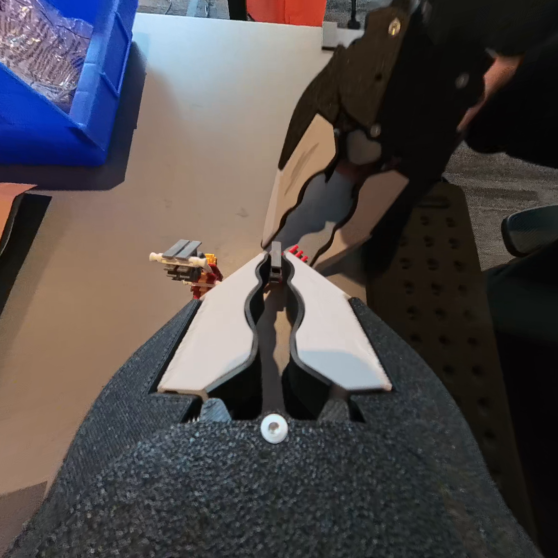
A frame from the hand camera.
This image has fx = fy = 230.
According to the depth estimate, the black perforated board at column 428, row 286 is 194 millimetres from the camera.
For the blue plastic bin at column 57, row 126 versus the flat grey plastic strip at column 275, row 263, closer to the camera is the flat grey plastic strip.
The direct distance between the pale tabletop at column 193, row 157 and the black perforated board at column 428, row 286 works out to 255 millimetres.
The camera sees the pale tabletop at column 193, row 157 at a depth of 241 millimetres.
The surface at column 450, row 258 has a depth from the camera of 202 millimetres.
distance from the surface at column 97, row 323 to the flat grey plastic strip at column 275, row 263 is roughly 167 millimetres
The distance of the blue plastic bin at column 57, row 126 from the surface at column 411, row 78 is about 250 millimetres.
